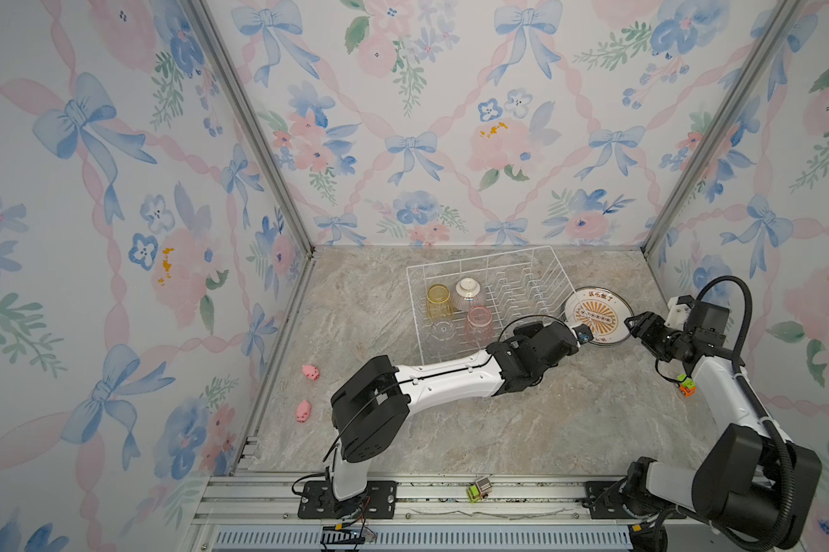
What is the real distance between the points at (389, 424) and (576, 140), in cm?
87.9
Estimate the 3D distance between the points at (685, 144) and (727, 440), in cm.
84.4
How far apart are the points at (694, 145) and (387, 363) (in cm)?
101.7
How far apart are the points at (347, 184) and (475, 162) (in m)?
0.389
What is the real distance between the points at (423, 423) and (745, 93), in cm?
109.1
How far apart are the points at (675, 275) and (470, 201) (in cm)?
69.1
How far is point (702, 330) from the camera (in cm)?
65.9
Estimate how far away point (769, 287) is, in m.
0.780
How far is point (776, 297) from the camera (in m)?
0.766
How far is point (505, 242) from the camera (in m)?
1.257
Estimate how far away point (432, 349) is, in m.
0.932
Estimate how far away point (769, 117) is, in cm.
78.6
